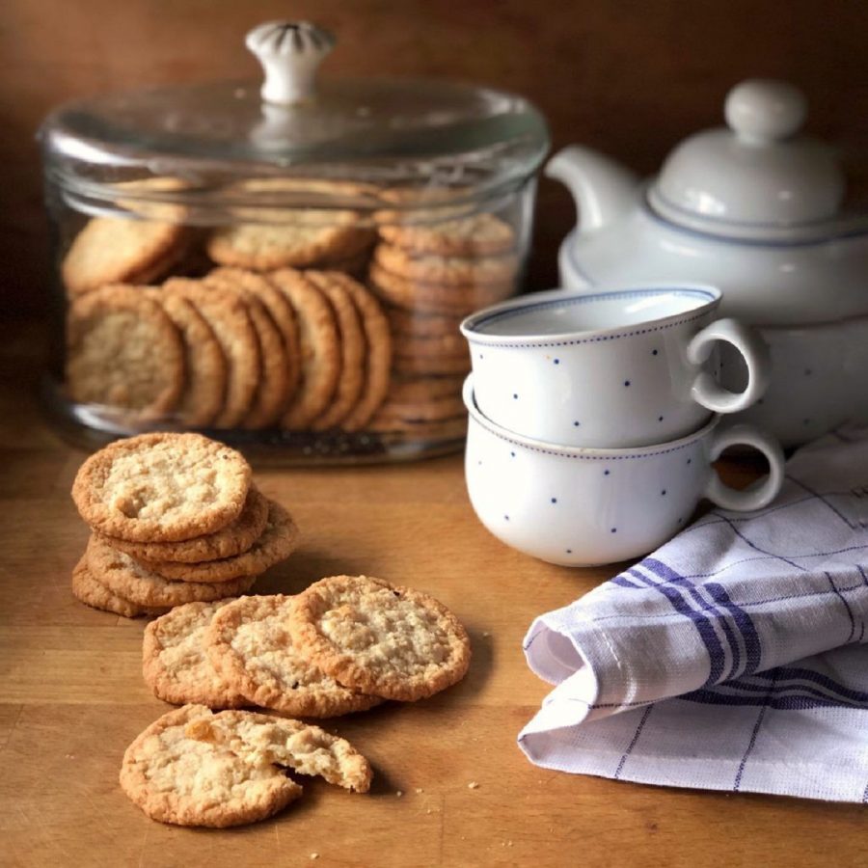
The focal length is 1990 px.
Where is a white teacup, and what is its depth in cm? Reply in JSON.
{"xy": [603, 490], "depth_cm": 74.0}
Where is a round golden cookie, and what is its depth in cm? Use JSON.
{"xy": [379, 637], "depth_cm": 70.4}
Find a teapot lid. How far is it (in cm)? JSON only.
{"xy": [754, 172], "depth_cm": 81.0}
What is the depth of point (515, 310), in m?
0.78
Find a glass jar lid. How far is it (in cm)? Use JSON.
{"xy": [295, 138], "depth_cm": 83.1}
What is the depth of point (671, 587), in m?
0.71
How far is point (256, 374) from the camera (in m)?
0.82
